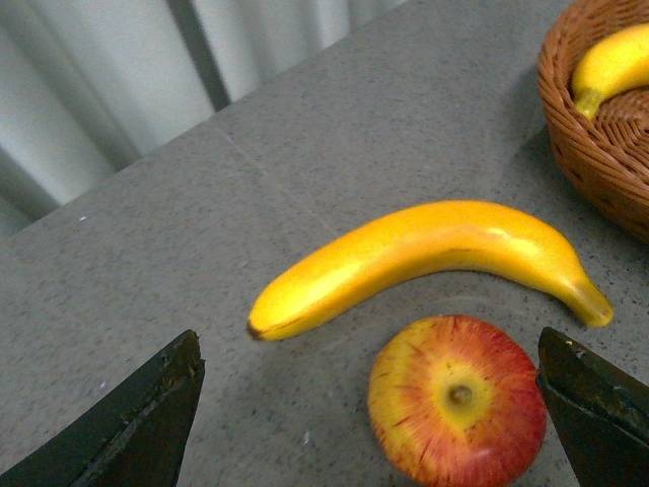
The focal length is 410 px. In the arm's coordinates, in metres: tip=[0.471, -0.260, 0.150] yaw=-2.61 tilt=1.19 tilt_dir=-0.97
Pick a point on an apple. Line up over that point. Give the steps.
Apple: at (458, 415)
Going straight down, the gripper lands at: (372, 418)
Error right in the picture ~ 0.032 m
Error up in the picture ~ -0.003 m
Picture right, in the arm's axes = (cos(yaw), sin(yaw)) = (cos(-2.61), sin(-2.61)) = (-0.862, -0.507)
Picture up, in the arm's axes = (-sin(yaw), cos(yaw)) = (0.507, -0.862)
Move = error right * picture right + error up * picture up = 0.032 * (-0.862, -0.507) + (-0.003) * (0.507, -0.862) = (-0.029, -0.014) m
Goal = tip + move = (0.471, -0.260) + (-0.029, -0.014) = (0.442, -0.274) m
Length of the move = sqrt((-0.029)**2 + (-0.014)**2) = 0.032 m
Lined up to begin with (within 0.02 m)? 0.032 >= 0.02, so no
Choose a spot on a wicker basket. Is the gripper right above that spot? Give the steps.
Wicker basket: at (602, 152)
Going straight down, the gripper lands at: (372, 418)
Error right in the picture ~ 0.129 m
Error up in the picture ~ 0.125 m
Picture right, in the arm's axes = (cos(yaw), sin(yaw)) = (cos(-2.61), sin(-2.61)) = (-0.862, -0.507)
Picture up, in the arm's axes = (-sin(yaw), cos(yaw)) = (0.507, -0.862)
Move = error right * picture right + error up * picture up = 0.129 * (-0.862, -0.507) + 0.125 * (0.507, -0.862) = (-0.048, -0.173) m
Goal = tip + move = (0.471, -0.260) + (-0.048, -0.173) = (0.423, -0.433) m
Length of the move = sqrt((-0.048)**2 + (-0.173)**2) = 0.180 m
Lined up (within 0.02 m)? 0.180 >= 0.02, so no
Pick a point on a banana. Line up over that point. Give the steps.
Banana: at (413, 242)
Going straight down, the gripper lands at: (372, 418)
Error right in the picture ~ 0.027 m
Error up in the picture ~ 0.093 m
Picture right, in the arm's axes = (cos(yaw), sin(yaw)) = (cos(-2.61), sin(-2.61)) = (-0.862, -0.507)
Picture up, in the arm's axes = (-sin(yaw), cos(yaw)) = (0.507, -0.862)
Move = error right * picture right + error up * picture up = 0.027 * (-0.862, -0.507) + 0.093 * (0.507, -0.862) = (0.024, -0.094) m
Goal = tip + move = (0.471, -0.260) + (0.024, -0.094) = (0.495, -0.354) m
Length of the move = sqrt(0.024**2 + (-0.094)**2) = 0.097 m
Lined up to begin with (within 0.02 m)? 0.097 >= 0.02, so no
